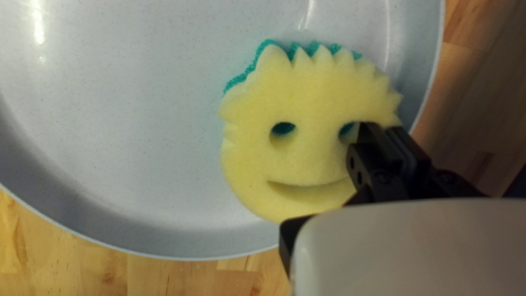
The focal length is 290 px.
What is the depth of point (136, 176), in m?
0.189
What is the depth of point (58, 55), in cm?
15.0
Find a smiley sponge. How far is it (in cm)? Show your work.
Pixel: (313, 90)
Edges: (245, 206), (348, 51)
Apparent span = √((348 − 245)² + (206 − 51)²) = 186 px
Real span ≈ 9.6 cm
Depth = focal length × real span ÷ apparent span = 290 × 9.6 ÷ 186 = 15.0 cm
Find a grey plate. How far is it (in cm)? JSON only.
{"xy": [117, 67], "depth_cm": 15.6}
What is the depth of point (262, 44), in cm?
15.4
